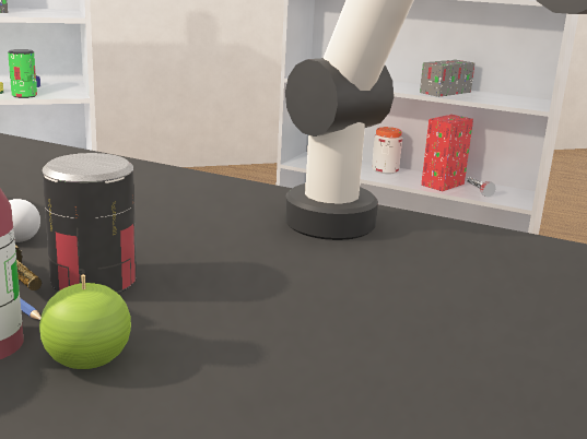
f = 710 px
Measure how far the point at column 412, row 259 and the can seen at column 91, row 221 are from each other. Use centimetres. Number only. 32.0
please estimate depth for the can seen at column 91, row 221
Use centimetres. Number only. 57.1
how far away is the point at column 34, row 299 from the camera in this shot
Use centimetres. Number only. 59.3
Given the point at column 14, row 316 and the point at column 412, row 259, return the one closer to the camera. point at column 14, row 316
